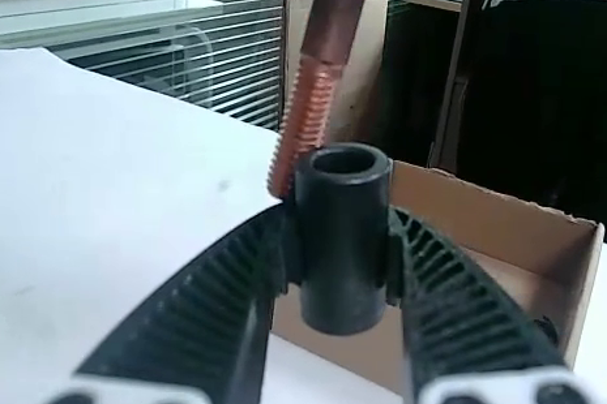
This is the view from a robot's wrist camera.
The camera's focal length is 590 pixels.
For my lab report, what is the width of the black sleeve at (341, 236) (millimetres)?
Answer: approx. 21 mm
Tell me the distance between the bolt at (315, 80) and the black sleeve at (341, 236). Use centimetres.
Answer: approx. 3.5 cm
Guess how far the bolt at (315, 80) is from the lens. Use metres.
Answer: approx. 0.130 m
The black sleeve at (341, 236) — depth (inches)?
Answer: approx. 5.1 in
